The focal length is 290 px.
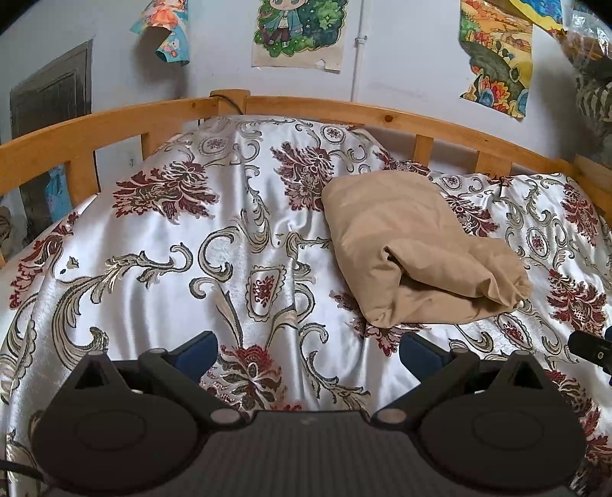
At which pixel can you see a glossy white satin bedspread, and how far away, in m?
[161,245], 0.246 m

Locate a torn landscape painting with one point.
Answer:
[497,54]

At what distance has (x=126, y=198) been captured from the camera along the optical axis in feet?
0.906

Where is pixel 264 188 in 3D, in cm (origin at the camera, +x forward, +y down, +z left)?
(43.2, -11.6, 6.9)

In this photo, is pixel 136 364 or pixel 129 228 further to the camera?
pixel 129 228

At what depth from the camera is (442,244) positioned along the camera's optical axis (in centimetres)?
28.8

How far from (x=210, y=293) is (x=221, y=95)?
25.06 inches

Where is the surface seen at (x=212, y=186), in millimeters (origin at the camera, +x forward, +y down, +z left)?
(364, -105, 132)

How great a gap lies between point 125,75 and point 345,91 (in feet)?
2.618

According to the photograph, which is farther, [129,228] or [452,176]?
[452,176]

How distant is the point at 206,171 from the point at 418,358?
39.5cm

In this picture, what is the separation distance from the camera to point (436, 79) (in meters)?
0.611

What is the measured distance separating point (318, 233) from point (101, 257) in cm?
29.3

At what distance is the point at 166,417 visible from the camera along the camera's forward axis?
0.053 metres

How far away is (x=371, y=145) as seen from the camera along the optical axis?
0.657 meters

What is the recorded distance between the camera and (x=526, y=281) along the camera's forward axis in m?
0.285

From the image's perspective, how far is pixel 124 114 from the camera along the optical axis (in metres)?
0.338

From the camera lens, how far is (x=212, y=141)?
1.525 feet

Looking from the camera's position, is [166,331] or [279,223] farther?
[279,223]
